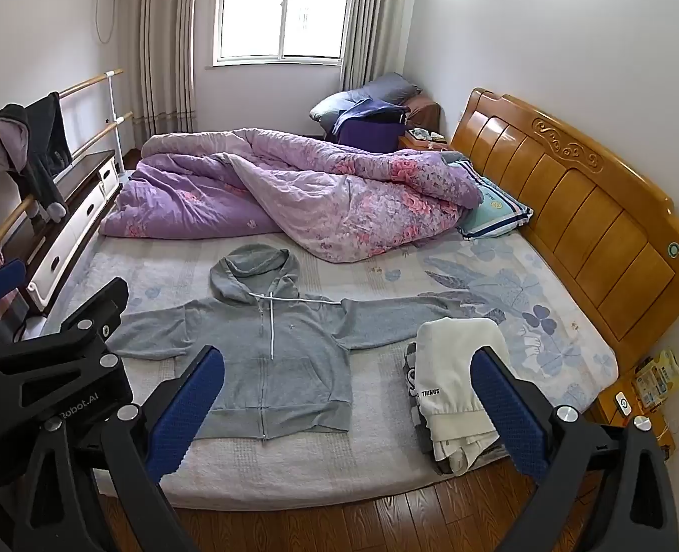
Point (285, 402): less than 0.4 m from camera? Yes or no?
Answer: No.
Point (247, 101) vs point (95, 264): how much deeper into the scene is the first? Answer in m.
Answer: Roughly 1.88 m.
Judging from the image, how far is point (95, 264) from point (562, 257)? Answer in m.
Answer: Roughly 1.90 m.
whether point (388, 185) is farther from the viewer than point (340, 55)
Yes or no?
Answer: No.
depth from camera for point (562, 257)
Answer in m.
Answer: Roughly 1.09 m.
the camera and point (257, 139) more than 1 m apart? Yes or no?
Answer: Yes.
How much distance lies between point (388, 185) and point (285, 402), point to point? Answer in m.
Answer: Roughly 0.91 m.
